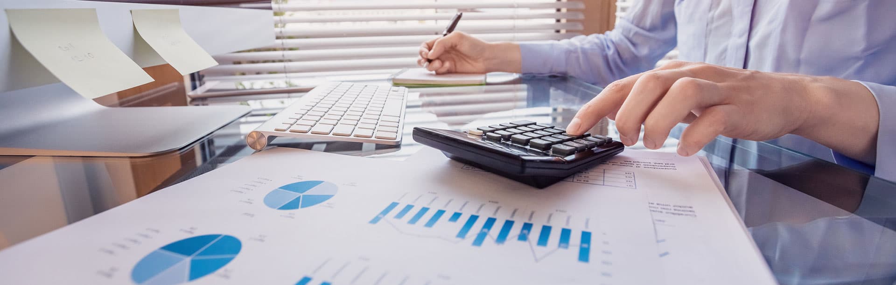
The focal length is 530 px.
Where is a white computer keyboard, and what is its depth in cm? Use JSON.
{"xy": [339, 114], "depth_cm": 53.9}
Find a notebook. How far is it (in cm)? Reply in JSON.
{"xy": [435, 79], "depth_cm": 89.6}
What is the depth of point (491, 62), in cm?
99.5
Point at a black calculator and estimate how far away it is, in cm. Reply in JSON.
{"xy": [521, 150], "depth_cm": 38.6}
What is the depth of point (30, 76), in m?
0.393
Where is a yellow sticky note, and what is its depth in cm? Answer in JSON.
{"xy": [168, 41], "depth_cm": 53.7}
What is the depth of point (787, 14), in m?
0.642
